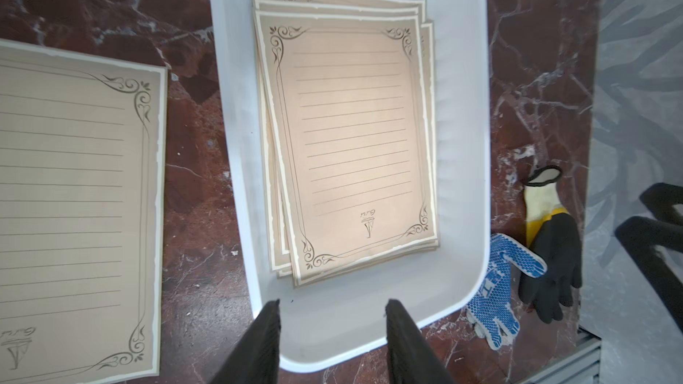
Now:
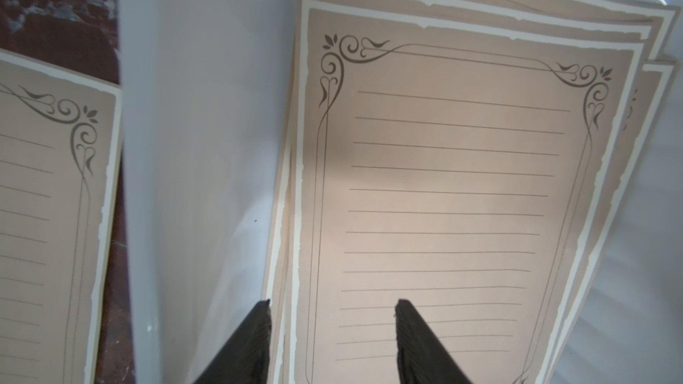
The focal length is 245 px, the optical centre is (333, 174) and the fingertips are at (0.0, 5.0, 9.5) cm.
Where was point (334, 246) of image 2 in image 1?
[299, 141]
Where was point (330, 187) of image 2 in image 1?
[289, 107]
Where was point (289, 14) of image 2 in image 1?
[250, 18]
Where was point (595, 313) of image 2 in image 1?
[443, 152]
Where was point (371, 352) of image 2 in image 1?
[335, 207]
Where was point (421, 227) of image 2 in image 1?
[343, 123]
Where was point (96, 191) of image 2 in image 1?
[152, 131]
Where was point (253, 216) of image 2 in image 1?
[250, 129]
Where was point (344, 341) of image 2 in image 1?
[317, 202]
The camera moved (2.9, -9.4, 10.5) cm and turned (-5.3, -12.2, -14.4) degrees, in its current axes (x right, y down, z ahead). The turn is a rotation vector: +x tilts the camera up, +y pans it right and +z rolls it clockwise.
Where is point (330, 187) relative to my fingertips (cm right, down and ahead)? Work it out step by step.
Same point in image 1: (289, 107)
Lens distortion: small, but non-square pixels can throw off triangulation
Depth ≈ 13.4 cm
Right of the camera = (x − centre x) × depth / focal length = (330 − 333) × 13.4 / 245 = -0.2 cm
Down from the camera = (y − centre y) × depth / focal length = (187 − 174) × 13.4 / 245 = 0.7 cm
Offset = (right, down, depth) − fingertips = (-0.2, 0.7, 13.4) − (0.0, 5.0, 9.5) = (-0.2, -4.3, 3.9) cm
Would the fingertips close on that exact spot? no
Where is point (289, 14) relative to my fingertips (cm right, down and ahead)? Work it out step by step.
Same point in image 1: (250, 18)
Lens distortion: small, but non-square pixels can throw off triangulation
Depth ≈ 11.0 cm
Right of the camera ≈ -2.0 cm
Down from the camera ≈ -6.7 cm
Offset = (right, down, depth) − fingertips = (-2.0, -6.7, 11.0) − (0.0, 5.0, 9.5) = (-2.0, -11.7, 1.5) cm
Would the fingertips close on that exact spot? no
